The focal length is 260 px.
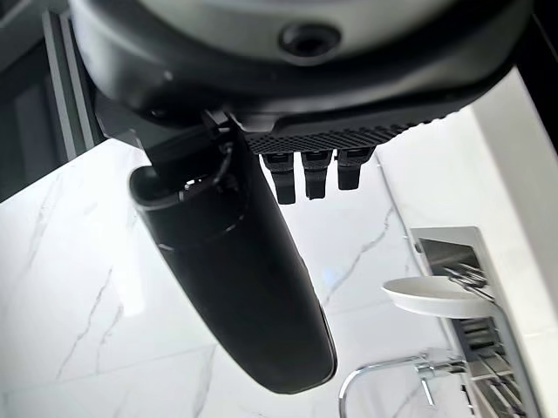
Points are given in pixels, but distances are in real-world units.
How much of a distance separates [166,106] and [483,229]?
27.5cm

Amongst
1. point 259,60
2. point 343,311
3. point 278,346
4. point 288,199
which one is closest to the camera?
point 259,60

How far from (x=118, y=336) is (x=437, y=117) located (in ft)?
3.60

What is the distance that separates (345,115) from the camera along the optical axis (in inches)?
2.26

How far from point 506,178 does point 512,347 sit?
17.0 centimetres

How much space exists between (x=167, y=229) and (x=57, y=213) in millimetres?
1266

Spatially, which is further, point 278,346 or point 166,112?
point 278,346

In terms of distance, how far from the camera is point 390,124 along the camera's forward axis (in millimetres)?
63

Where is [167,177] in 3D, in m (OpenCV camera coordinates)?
(-0.026, -0.010, 0.062)

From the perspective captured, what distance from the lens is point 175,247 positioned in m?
0.06

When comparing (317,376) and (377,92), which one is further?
(317,376)

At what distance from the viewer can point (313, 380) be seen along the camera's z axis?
0.311 ft

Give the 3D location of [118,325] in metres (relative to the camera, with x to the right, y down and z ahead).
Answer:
(-0.543, 0.361, 0.894)

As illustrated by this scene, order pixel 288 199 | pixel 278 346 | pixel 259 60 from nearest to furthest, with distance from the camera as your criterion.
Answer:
1. pixel 259 60
2. pixel 278 346
3. pixel 288 199

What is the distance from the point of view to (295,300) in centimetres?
7.7

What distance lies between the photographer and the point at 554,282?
0.651 feet

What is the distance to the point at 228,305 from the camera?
0.07 meters

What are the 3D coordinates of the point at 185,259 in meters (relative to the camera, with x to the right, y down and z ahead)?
(-0.023, 0.010, 0.065)

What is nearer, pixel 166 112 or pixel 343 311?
pixel 166 112

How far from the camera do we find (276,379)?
91 millimetres

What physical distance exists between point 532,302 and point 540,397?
110 mm

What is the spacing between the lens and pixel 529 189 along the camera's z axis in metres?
0.20

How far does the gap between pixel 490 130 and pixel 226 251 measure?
25.0 cm
